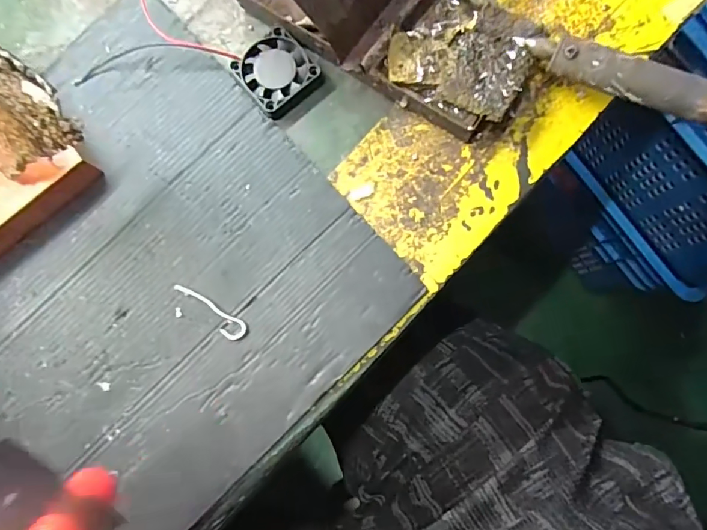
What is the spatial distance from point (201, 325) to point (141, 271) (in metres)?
0.05

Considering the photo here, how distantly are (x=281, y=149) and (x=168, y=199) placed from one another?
0.07 metres

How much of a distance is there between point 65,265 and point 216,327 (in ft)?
0.32

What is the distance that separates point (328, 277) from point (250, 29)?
16.2 centimetres

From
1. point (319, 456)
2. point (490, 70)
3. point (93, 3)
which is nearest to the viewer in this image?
point (490, 70)

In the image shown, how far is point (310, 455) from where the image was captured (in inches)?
20.52

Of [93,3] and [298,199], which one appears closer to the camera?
[298,199]

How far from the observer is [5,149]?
0.25 meters

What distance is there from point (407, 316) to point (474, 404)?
0.13 meters

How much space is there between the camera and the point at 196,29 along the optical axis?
0.978 ft

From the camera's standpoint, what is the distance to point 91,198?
0.28 meters

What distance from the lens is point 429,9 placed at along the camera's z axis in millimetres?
278

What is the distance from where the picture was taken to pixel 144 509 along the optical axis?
25.5 cm

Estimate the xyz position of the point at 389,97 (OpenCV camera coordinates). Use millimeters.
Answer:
(21, -99, 284)

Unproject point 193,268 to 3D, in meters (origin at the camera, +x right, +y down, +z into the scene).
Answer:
(-0.090, 0.002, 0.271)

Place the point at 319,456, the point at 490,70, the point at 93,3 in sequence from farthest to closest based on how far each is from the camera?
the point at 319,456 → the point at 93,3 → the point at 490,70

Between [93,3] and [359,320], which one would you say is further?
[93,3]

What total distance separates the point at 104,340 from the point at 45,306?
4.1cm

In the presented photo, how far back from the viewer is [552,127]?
27.3 cm

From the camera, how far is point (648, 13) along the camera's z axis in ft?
0.91

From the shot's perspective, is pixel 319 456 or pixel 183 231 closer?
pixel 183 231

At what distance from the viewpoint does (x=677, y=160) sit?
0.54m

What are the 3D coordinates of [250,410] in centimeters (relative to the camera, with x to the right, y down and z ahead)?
(-5.5, 7.8, 25.9)
